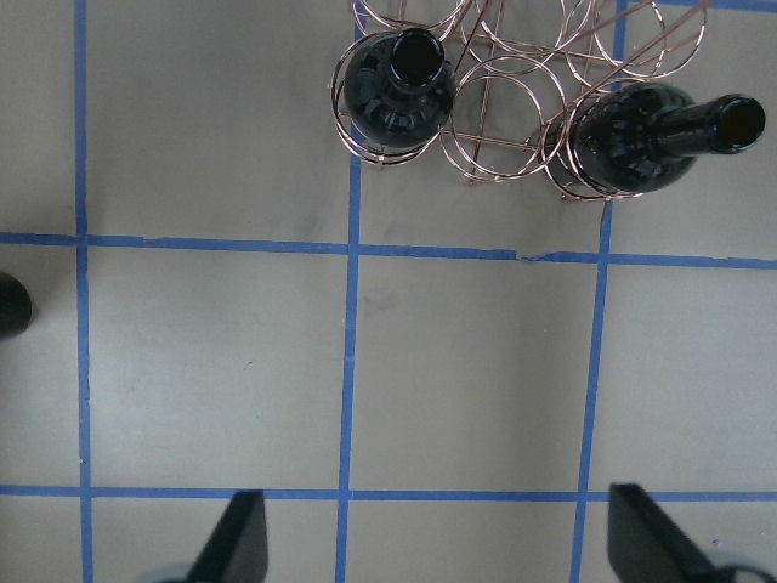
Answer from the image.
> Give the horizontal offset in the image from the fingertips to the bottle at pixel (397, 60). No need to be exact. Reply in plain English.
Roughly 0.01 metres left.
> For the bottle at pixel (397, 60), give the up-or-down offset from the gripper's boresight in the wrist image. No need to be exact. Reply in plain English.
You need 0.15 metres up.
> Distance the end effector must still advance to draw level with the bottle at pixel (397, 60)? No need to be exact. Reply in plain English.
0.12 metres or so.
